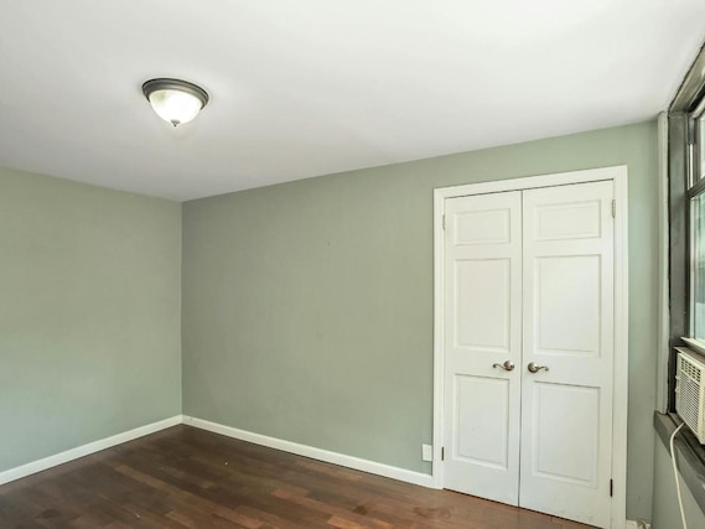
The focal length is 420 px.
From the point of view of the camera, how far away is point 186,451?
12.2 ft

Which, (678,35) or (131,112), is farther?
(131,112)

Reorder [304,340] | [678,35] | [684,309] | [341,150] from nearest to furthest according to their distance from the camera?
[678,35], [684,309], [341,150], [304,340]

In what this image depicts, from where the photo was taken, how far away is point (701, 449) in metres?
1.82

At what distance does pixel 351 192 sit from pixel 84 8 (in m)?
2.26

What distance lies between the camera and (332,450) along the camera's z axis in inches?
138

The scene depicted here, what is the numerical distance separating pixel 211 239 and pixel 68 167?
1.40 m

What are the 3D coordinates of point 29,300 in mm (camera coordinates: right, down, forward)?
(-2623, 291, 3376)

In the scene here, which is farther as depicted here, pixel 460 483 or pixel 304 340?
pixel 304 340

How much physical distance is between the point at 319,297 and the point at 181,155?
1.56 meters

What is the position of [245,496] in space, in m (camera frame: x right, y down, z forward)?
(-0.76, 1.64, 2.96)

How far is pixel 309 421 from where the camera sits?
363 cm

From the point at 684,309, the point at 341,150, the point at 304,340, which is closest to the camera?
the point at 684,309

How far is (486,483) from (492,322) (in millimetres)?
1101

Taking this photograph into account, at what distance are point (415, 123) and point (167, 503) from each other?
298cm

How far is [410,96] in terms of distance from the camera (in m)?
2.10

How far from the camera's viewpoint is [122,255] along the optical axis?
4030mm

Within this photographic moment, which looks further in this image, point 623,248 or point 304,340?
point 304,340

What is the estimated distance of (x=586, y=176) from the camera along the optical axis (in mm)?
2587

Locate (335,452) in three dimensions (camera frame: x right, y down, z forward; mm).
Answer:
(-145, 1565, 3480)

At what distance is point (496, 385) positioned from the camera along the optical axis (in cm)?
286

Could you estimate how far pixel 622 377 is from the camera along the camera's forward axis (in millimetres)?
2462

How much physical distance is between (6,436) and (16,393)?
32 centimetres
